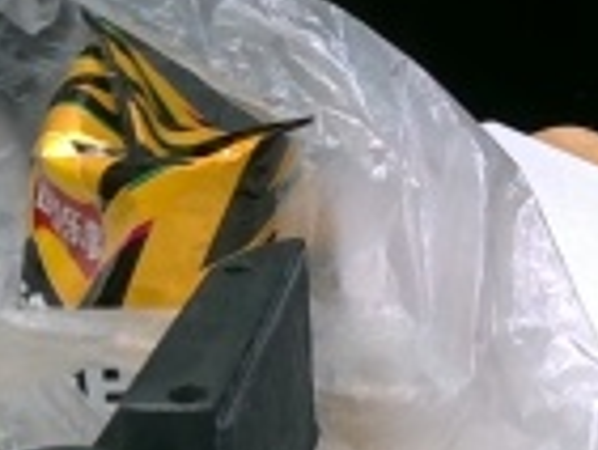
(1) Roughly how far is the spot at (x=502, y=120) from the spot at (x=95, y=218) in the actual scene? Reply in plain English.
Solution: Around 140.7 centimeters, point to point.
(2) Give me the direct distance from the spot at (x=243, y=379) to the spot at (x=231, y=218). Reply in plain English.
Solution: Straight line: 15.2 centimeters.
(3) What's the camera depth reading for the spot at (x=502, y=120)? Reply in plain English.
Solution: Roughly 157.9 centimeters from the viewpoint.
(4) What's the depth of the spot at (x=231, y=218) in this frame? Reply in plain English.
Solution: Estimated at 22.7 centimeters.
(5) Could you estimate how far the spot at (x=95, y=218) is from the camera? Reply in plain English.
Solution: About 24.4 centimeters.
